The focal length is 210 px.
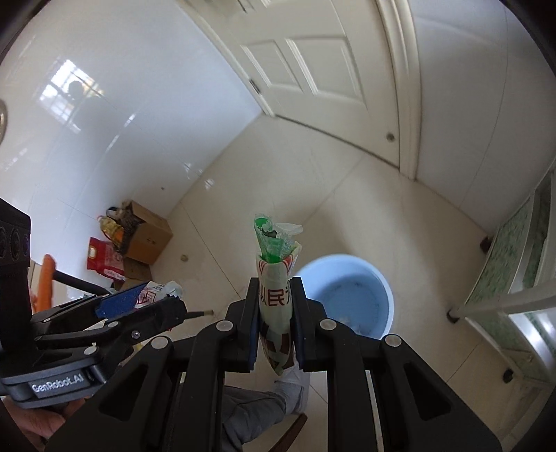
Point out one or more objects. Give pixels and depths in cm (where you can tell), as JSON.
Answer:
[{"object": "red bag", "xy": [104, 259], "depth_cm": 95.2}, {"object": "crumpled packet", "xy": [160, 290]}, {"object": "bucket", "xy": [378, 278], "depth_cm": 42.2}]

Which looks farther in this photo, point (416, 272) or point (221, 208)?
point (221, 208)

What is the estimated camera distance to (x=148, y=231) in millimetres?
1019

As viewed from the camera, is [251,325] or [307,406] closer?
[251,325]

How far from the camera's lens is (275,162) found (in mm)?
1020

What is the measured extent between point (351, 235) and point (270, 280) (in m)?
0.69

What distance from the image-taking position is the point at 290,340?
0.09m

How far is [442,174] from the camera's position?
51.9cm

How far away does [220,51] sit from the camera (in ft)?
2.75

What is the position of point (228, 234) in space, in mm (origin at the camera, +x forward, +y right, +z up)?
(969, -206, -26)

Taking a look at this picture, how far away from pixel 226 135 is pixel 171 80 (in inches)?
19.83

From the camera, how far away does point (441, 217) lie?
58.1 cm

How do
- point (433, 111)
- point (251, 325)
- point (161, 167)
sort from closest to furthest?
point (251, 325), point (433, 111), point (161, 167)

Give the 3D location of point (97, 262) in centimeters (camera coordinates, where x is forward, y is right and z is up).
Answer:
(91.1, -101.4, -19.5)

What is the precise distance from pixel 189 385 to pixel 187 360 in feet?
0.06

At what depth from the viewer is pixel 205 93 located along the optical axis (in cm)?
96.5

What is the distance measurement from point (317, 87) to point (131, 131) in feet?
3.01

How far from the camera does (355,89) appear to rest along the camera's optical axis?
547 mm
